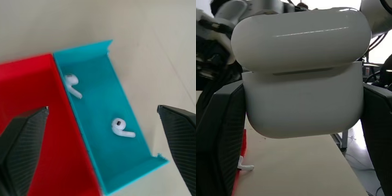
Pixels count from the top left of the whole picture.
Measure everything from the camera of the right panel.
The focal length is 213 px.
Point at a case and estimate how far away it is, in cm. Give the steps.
Position in the image: (301, 79)
Endpoints: (246, 107), (363, 96)
Span in pixels = sqrt((363 - 246)^2 + (107 - 96)^2) = 118 px
Physical span: about 4.9 cm
Depth = focal length * physical span / span in pixels = 213 * 4.9 / 118 = 8.8 cm
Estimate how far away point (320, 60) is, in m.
0.078
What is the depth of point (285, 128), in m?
0.086
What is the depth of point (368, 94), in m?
0.088
